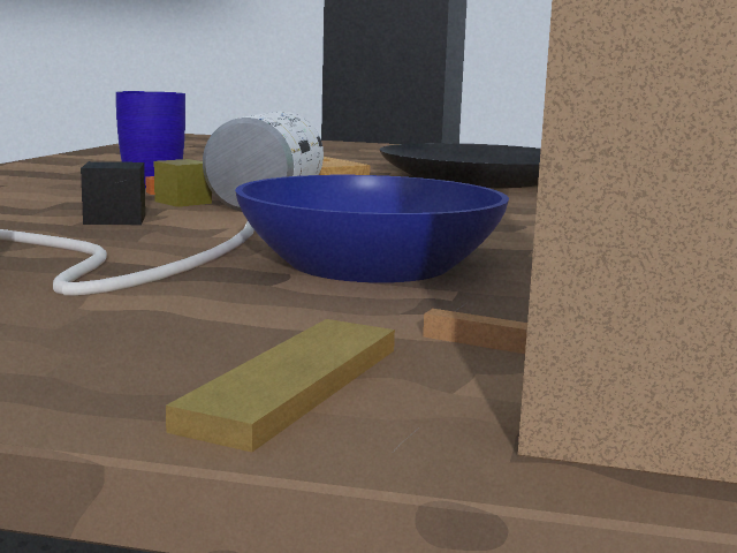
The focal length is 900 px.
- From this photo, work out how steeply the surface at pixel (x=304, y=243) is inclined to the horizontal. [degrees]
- About 53°
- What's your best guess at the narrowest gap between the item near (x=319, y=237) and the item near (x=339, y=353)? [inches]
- About 3 inches
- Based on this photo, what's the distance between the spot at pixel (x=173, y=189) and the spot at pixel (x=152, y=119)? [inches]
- About 4 inches
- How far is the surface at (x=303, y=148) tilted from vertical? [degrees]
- About 19°
